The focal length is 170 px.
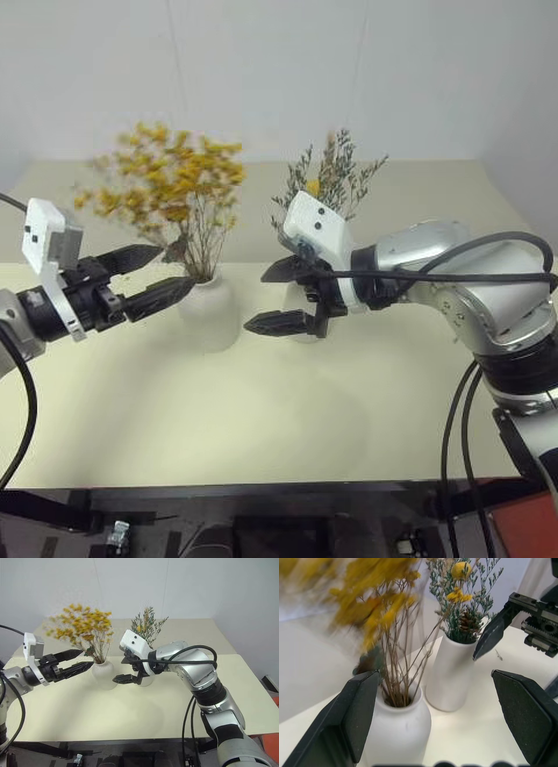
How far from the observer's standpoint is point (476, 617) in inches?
9.33

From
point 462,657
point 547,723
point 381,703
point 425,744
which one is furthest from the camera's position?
point 462,657

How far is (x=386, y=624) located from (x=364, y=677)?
0.04 metres

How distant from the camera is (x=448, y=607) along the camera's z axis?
219 mm

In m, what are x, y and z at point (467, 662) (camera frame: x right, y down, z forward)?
(0.075, 0.000, 0.269)

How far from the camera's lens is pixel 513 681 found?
0.08 metres

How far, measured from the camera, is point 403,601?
0.11 metres

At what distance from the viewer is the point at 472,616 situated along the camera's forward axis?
0.773 ft

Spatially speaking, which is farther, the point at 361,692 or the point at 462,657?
the point at 462,657

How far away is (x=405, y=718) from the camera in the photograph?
0.542ft

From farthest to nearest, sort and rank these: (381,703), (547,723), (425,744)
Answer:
(425,744) > (381,703) > (547,723)

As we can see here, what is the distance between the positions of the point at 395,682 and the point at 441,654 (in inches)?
4.95

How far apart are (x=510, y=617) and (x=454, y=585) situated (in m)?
0.08

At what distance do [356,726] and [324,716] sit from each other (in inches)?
0.52

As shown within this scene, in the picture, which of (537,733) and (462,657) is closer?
(537,733)

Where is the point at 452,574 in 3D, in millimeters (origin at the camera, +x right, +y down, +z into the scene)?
(40, -108, 206)

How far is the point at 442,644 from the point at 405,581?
168 millimetres

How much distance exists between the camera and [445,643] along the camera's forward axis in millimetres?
262

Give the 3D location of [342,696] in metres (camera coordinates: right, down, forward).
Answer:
(-0.031, 0.013, 0.068)

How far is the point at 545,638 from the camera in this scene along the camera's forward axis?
0.18m

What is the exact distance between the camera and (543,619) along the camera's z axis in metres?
0.17

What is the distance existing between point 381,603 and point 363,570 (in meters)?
0.02

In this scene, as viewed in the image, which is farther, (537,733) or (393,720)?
(393,720)
